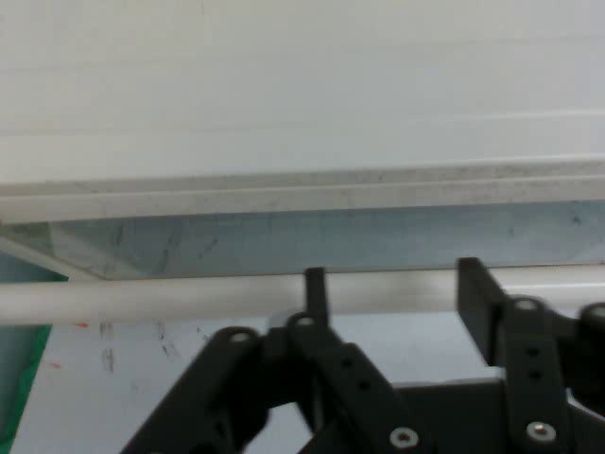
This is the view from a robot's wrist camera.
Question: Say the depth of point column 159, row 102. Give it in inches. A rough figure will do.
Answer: About 9in.

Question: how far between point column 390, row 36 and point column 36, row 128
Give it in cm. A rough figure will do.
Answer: About 14cm.

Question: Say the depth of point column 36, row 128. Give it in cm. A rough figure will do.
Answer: About 23cm.

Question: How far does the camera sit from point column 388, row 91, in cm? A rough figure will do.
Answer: About 22cm.

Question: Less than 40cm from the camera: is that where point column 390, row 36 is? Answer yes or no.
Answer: Yes.

